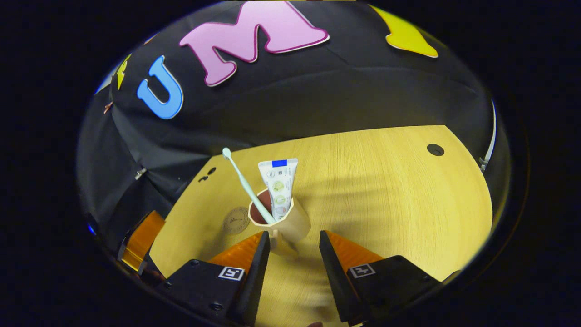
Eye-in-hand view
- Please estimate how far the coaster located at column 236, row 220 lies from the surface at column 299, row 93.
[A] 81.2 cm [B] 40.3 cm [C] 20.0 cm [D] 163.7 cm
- B
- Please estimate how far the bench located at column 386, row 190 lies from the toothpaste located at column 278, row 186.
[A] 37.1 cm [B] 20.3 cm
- B
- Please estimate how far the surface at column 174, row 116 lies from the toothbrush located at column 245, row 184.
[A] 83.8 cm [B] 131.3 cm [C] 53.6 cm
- C
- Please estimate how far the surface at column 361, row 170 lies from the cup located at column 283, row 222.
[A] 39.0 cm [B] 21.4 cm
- B
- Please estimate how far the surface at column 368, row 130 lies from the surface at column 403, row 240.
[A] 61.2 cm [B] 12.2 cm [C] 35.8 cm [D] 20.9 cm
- C
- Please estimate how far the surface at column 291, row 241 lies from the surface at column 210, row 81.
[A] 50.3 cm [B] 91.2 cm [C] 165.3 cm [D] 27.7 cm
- A
